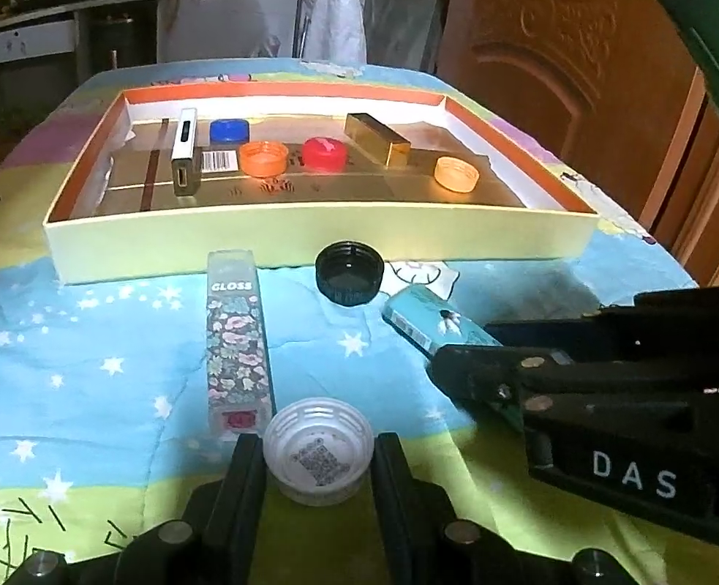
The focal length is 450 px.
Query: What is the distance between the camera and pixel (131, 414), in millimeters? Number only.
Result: 132
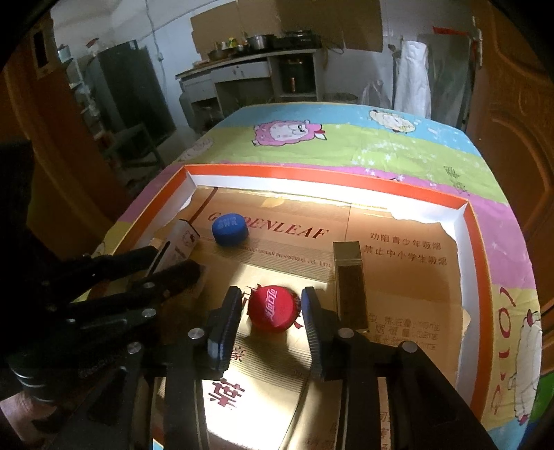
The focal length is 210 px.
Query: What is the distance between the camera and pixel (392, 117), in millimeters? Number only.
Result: 313
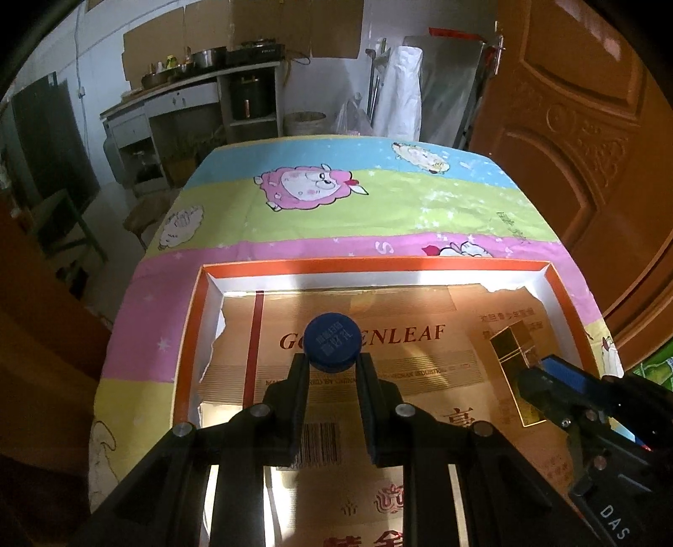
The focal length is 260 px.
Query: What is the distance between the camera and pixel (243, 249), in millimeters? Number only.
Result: 217
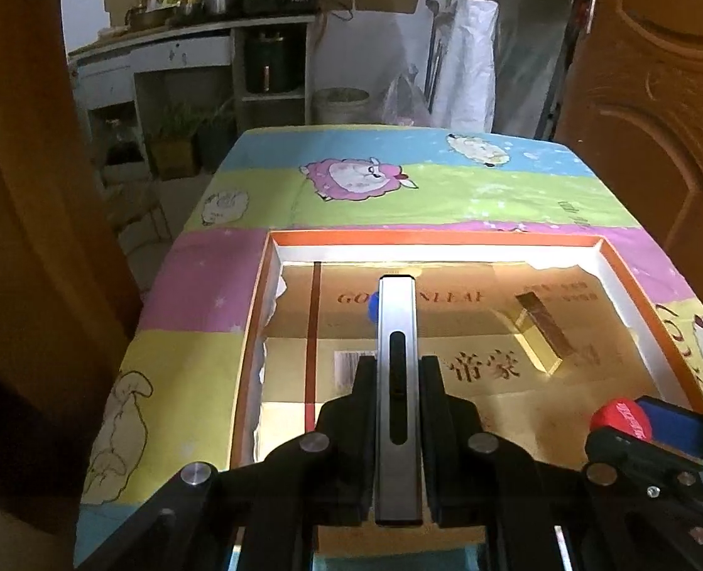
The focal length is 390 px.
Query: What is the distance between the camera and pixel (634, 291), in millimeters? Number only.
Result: 257
